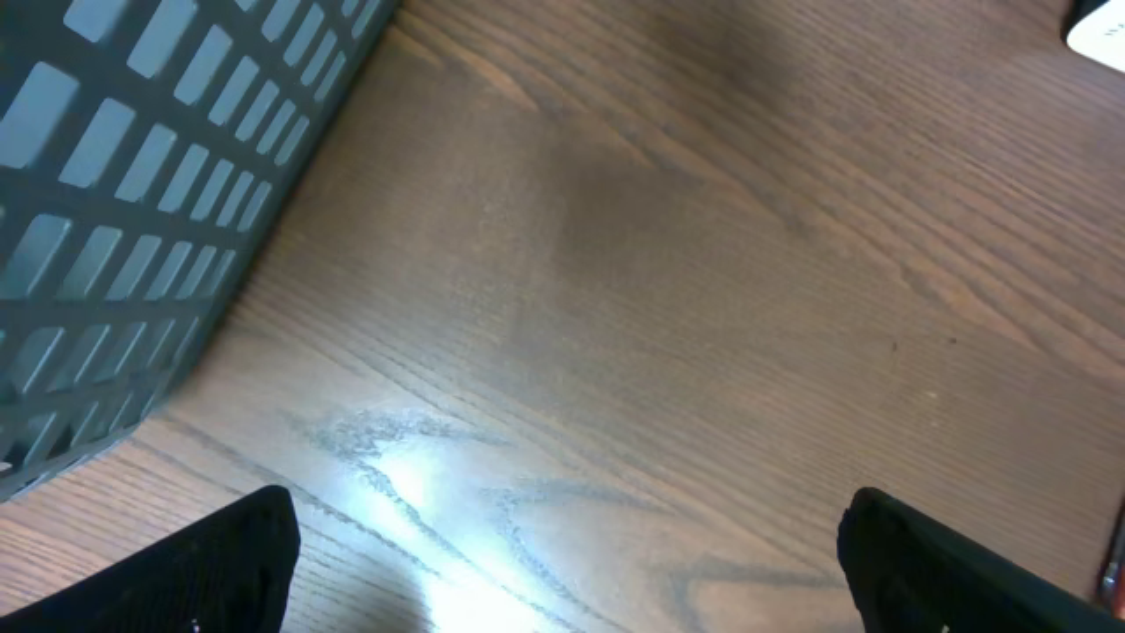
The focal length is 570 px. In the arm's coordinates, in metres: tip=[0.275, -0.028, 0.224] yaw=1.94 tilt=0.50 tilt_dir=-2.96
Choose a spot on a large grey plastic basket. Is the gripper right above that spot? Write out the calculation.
Large grey plastic basket: at (169, 95)
Going straight down, the gripper lands at: (522, 389)
Error right in the picture: about -0.115 m
Error up in the picture: about 0.105 m
Picture right, in the arm's axes = (cos(yaw), sin(yaw)) = (cos(1.94), sin(1.94)) = (-0.361, 0.933)
Picture up, in the arm's axes = (-sin(yaw), cos(yaw)) = (-0.933, -0.361)
Move = error right * picture right + error up * picture up = -0.115 * (-0.361, 0.933) + 0.105 * (-0.933, -0.361) = (-0.056, -0.145) m
Goal = tip + move = (0.275, -0.028) + (-0.056, -0.145) = (0.219, -0.173) m
Length of the move = sqrt((-0.056)^2 + (-0.145)^2) = 0.155 m
Lined up (within 0.02 m)? 0.155 >= 0.02, so no
